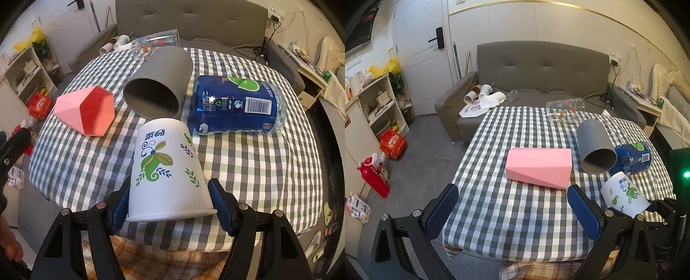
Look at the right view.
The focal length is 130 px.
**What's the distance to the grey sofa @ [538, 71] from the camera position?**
36.3 in.

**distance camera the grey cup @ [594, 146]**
7.5 in.

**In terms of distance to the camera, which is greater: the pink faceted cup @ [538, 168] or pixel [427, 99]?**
Pixel [427, 99].

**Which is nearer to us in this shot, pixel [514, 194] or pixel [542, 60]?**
Pixel [514, 194].

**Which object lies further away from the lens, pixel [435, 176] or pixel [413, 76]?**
Pixel [413, 76].

